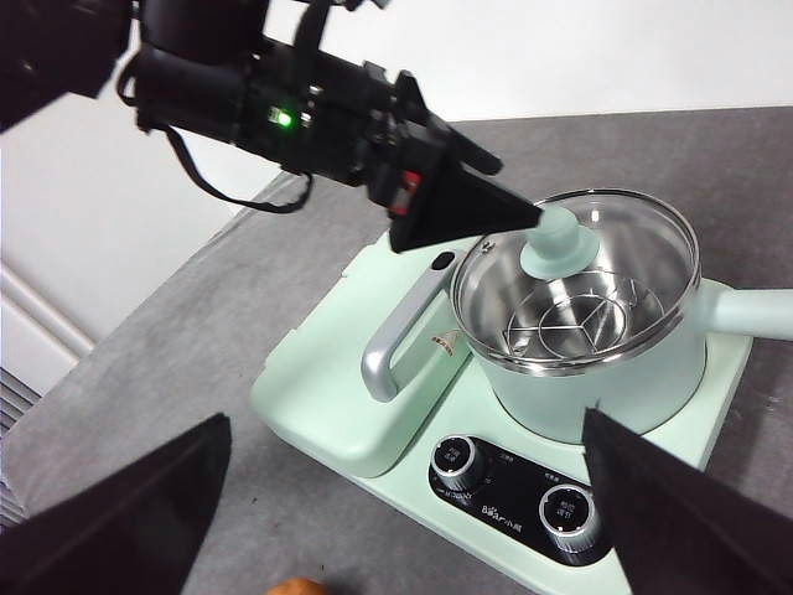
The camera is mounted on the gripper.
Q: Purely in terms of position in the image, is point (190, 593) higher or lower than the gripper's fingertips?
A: lower
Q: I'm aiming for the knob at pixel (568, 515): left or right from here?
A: right
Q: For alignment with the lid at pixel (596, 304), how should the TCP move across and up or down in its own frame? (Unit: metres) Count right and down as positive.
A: (0.134, 0.077)
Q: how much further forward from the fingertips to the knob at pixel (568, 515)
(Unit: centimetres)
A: 15.7
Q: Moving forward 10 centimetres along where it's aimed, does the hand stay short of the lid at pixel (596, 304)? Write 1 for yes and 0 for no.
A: 1
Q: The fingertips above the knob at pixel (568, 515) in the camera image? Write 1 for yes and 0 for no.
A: 1
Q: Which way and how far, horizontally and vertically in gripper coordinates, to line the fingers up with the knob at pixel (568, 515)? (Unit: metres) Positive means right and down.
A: (0.094, 0.168)
